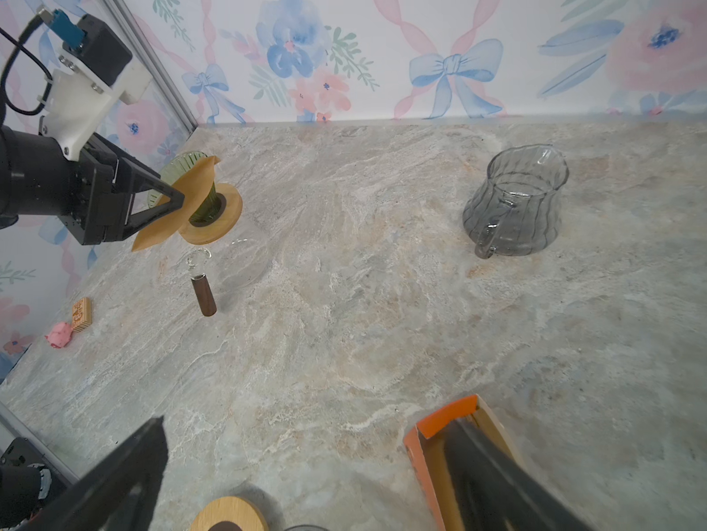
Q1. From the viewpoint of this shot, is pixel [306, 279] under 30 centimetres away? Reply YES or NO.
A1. NO

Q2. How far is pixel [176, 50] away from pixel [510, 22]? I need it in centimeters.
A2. 68.8 centimetres

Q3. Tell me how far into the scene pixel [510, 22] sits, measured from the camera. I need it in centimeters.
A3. 48.3 centimetres

